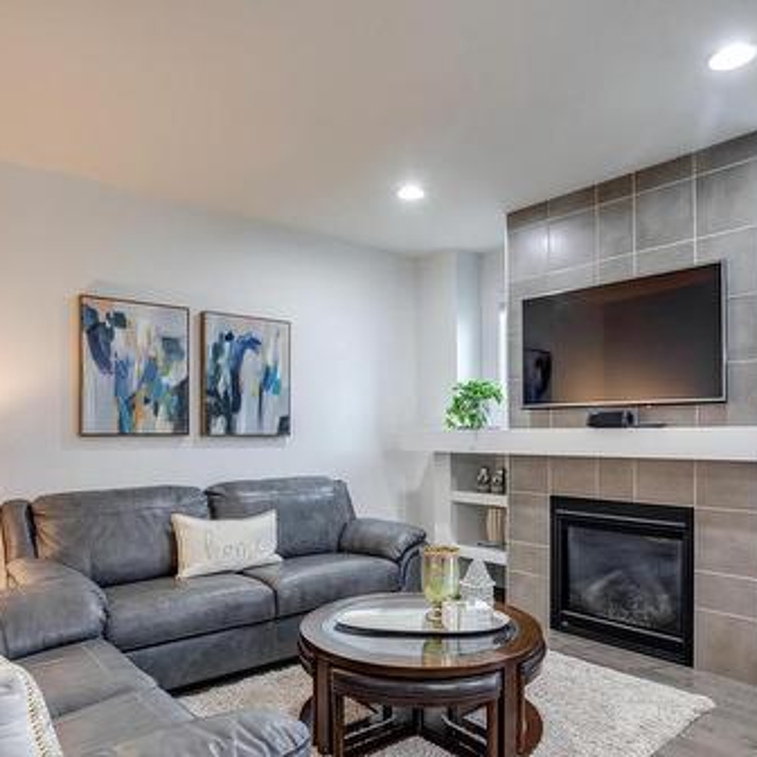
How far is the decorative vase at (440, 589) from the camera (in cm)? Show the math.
Edge pixels: (437, 544), (437, 625)
Actual span ~ 31.7 cm
Apparent span = 625 - 544 = 81 px
Focal length ~ 640 px
Depth = focal length * actual span / apparent span = 640 * 31.7 / 81 = 250.5 cm
